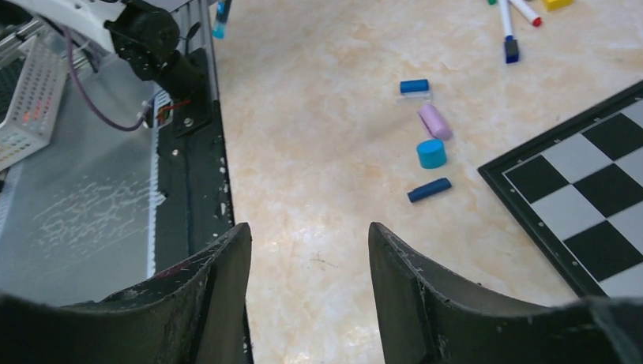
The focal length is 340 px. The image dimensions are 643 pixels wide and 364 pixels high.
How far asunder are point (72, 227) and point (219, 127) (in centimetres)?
28.9

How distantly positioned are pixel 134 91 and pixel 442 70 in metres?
0.572

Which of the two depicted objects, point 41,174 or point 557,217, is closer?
point 557,217

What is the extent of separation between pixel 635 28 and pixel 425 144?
0.238 m

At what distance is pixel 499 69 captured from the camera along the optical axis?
0.376 meters

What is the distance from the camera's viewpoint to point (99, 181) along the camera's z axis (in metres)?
0.564

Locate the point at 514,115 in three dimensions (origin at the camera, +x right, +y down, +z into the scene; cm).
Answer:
(19.5, -6.7, 34.4)

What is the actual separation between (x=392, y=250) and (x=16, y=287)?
658 mm

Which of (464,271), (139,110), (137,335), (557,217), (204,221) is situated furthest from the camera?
(139,110)

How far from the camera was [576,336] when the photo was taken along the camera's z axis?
1.46 inches

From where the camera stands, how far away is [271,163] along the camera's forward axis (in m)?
0.442

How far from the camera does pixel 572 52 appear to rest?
352 millimetres

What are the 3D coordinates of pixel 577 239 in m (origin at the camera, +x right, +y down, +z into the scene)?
(0.194, 0.044, 0.257)

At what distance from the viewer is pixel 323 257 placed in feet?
1.161

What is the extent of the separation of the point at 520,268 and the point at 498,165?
90mm

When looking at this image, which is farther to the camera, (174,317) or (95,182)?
(95,182)

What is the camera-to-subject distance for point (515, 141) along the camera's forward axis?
1.089 feet

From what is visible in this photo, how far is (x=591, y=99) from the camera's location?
0.322m

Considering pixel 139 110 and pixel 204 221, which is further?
pixel 139 110

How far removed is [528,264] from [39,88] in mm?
938

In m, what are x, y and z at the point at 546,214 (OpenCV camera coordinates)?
(0.181, 0.026, 0.274)

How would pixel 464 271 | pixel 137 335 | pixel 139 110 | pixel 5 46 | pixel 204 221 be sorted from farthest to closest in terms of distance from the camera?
pixel 5 46 > pixel 139 110 > pixel 204 221 > pixel 464 271 > pixel 137 335

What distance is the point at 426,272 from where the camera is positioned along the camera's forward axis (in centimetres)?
9.2
